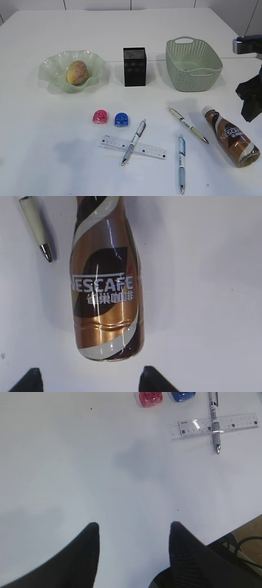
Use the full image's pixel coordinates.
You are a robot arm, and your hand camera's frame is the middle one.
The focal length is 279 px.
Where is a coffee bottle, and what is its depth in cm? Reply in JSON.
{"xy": [105, 282], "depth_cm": 20.0}
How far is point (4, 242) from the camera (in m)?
0.248
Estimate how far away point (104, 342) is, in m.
0.210
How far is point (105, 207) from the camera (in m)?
0.200
